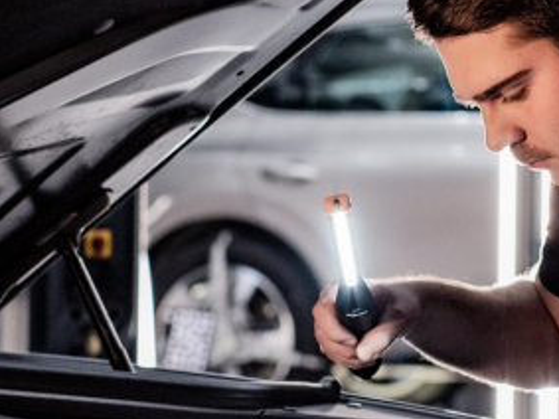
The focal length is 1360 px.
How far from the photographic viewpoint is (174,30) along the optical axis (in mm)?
1489

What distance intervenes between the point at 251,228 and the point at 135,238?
5.86 ft

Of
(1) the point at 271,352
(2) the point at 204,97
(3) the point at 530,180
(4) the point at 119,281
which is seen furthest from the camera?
(1) the point at 271,352

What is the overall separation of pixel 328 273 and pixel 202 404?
9.54ft

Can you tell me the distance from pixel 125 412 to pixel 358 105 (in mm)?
3014

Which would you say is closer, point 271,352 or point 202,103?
point 202,103

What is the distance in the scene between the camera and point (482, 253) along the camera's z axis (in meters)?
4.40

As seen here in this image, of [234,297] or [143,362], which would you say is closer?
[143,362]

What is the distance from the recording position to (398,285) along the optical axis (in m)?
1.60

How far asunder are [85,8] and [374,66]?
316 centimetres

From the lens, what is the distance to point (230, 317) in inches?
180

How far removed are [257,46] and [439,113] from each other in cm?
285

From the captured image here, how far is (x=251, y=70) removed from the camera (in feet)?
5.53

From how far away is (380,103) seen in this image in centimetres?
449

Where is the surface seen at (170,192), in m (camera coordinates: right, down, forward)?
(-0.36, -0.06, 4.63)

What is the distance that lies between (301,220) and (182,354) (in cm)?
226

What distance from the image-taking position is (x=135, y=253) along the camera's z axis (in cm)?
281

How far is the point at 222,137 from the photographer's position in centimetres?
460

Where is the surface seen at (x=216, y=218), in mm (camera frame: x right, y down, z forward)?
(-210, 30, 4596)

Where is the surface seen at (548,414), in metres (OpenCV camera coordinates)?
(0.48, 0.36, 2.39)

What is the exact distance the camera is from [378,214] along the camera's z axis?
14.6ft

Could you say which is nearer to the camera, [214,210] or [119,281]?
[119,281]

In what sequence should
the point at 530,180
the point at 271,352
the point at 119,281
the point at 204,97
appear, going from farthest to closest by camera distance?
the point at 271,352 → the point at 119,281 → the point at 530,180 → the point at 204,97
